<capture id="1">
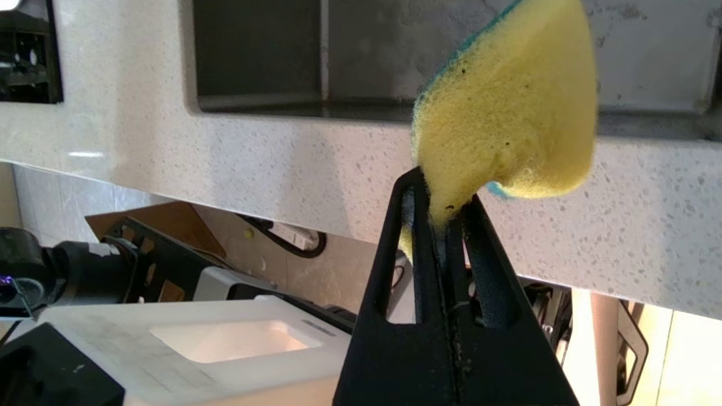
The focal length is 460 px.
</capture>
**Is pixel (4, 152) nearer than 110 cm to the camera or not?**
yep

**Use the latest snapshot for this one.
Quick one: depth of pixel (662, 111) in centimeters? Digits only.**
44.6

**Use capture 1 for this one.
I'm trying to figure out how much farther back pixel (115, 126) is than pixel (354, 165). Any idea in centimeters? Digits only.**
20.1

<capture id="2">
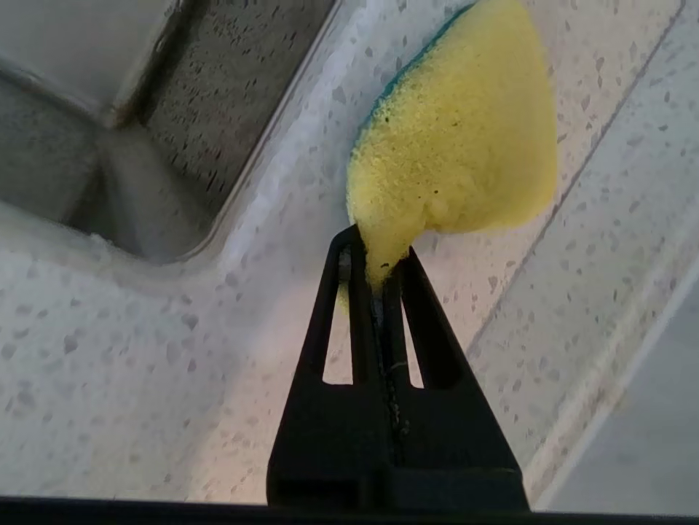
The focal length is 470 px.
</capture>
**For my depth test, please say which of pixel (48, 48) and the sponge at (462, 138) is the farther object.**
pixel (48, 48)

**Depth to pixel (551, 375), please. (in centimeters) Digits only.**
16.7

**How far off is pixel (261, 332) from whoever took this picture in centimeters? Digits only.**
14.4

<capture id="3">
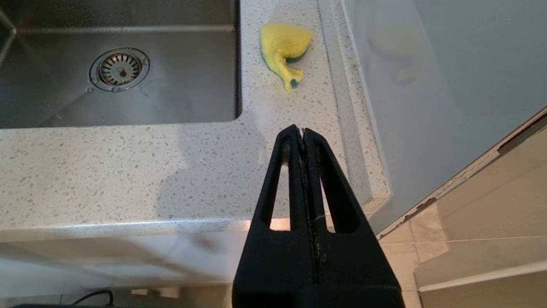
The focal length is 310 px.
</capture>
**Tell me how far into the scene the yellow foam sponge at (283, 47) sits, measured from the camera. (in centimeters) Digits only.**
34.9

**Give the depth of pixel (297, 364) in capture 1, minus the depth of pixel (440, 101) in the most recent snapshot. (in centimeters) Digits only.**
17.1

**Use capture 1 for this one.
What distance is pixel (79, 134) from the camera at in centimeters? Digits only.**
67.1

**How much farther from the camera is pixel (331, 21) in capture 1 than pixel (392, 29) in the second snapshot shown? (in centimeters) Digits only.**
52.6

